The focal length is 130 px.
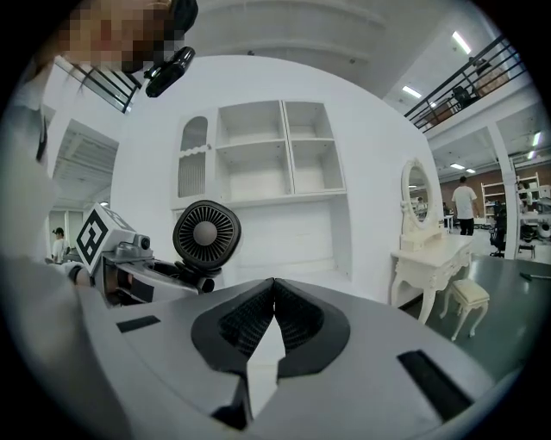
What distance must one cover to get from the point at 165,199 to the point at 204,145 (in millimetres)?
498

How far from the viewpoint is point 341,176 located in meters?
0.657

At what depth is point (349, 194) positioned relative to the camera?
65.4cm

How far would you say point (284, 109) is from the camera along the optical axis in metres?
0.647

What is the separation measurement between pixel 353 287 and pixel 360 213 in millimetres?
560

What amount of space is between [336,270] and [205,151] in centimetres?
112.6

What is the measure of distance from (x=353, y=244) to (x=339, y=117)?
1.064 m

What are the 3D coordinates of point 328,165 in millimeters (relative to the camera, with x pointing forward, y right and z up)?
(792, 350, 361)

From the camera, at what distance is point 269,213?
891 millimetres

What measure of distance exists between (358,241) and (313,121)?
99.2 centimetres

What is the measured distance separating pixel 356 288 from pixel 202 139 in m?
1.199

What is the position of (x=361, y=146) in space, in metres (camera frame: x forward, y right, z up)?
(0.898, 0.735, 0.623)

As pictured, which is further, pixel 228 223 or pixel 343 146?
pixel 343 146

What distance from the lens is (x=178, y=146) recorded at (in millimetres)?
626

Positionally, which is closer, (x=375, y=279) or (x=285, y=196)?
(x=285, y=196)

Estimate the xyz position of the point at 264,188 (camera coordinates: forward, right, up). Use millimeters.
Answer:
(886, -78, 222)

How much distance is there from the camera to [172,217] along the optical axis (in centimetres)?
63.1

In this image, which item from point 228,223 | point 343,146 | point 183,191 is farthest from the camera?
point 343,146

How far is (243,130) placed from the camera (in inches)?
34.39

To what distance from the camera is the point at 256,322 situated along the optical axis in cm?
7.6

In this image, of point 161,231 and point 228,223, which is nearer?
point 228,223

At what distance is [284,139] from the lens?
64.6 cm

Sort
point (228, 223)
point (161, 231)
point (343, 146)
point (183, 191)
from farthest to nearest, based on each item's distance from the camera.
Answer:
1. point (343, 146)
2. point (161, 231)
3. point (183, 191)
4. point (228, 223)
